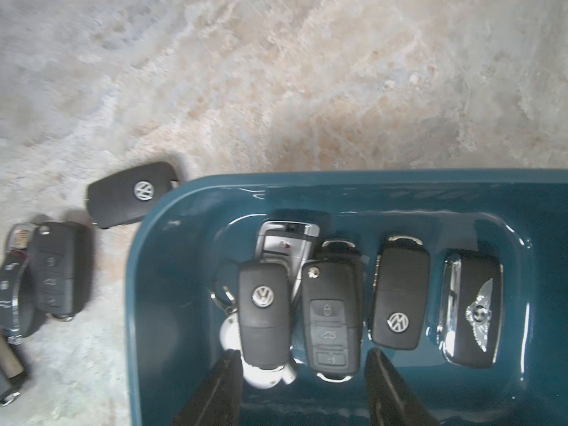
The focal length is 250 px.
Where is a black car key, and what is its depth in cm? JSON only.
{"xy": [401, 279], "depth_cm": 16.0}
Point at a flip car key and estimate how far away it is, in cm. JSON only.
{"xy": [470, 312], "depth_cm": 15.4}
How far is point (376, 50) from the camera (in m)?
0.172
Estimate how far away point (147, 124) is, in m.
0.189
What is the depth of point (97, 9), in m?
0.188
